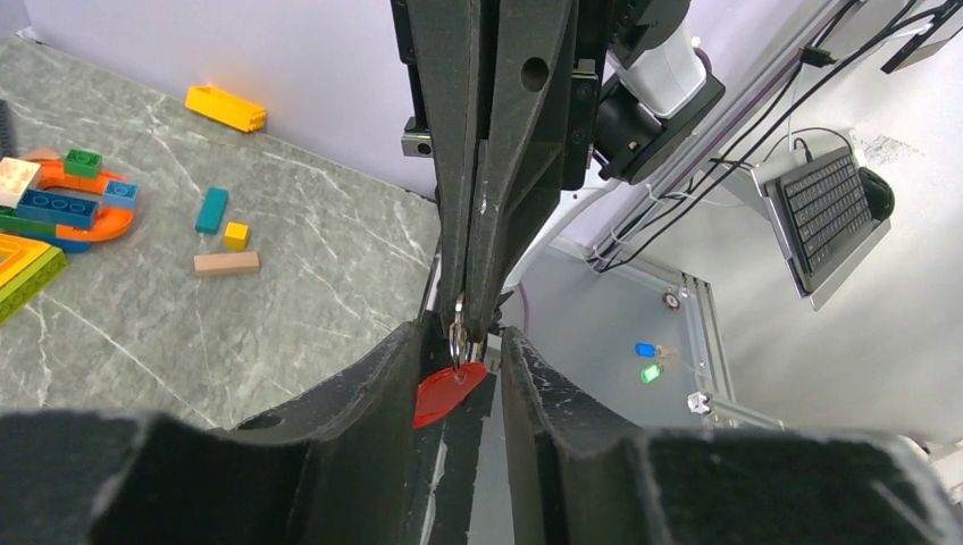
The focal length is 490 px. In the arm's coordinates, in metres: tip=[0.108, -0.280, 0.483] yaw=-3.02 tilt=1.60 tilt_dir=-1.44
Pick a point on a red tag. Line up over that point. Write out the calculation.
Red tag: at (446, 391)
Where the gripper would land: (460, 333)
Error right in the image ~ 0.003 m
Error up in the image ~ -0.010 m
Image right, in the arm's axes = (cos(yaw), sin(yaw)) = (cos(-3.02), sin(-3.02)) = (-0.993, -0.121)
Image up, in the arm's axes = (-sin(yaw), cos(yaw)) = (0.121, -0.993)
Move = error right * image right + error up * image up = 0.003 * (-0.993, -0.121) + (-0.010) * (0.121, -0.993) = (-0.004, 0.010) m
Target = tip + move = (0.108, -0.280) + (-0.004, 0.010) = (0.104, -0.270) m
Length of the move = sqrt((-0.004)**2 + 0.010**2) = 0.011 m
Lined up already (within 0.02 m)? 0.011 < 0.02, so yes
